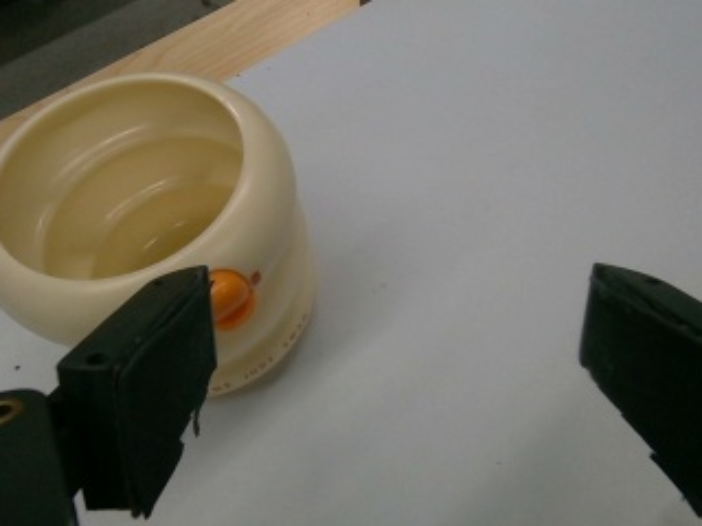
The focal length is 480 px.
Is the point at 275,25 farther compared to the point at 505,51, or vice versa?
the point at 275,25

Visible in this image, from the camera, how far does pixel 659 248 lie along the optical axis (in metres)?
0.239

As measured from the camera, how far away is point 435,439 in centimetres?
20.0

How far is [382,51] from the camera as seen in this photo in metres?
0.314

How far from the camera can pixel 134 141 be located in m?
0.180

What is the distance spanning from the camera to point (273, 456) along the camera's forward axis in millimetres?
198

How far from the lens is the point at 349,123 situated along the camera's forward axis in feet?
0.934

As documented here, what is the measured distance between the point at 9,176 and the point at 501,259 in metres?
0.207

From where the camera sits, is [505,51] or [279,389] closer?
[279,389]

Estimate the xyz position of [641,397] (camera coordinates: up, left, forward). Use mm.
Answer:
(-23, -49, 81)

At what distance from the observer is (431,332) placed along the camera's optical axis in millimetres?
222

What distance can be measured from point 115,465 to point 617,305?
0.278ft

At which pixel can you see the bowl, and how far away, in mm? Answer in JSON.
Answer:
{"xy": [141, 220], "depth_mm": 196}

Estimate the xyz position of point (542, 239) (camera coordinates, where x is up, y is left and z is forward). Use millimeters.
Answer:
(12, -98, 244)

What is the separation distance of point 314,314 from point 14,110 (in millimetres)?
1334

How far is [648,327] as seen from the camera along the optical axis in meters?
0.078

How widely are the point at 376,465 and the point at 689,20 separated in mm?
352

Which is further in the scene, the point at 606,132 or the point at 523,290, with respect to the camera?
the point at 606,132
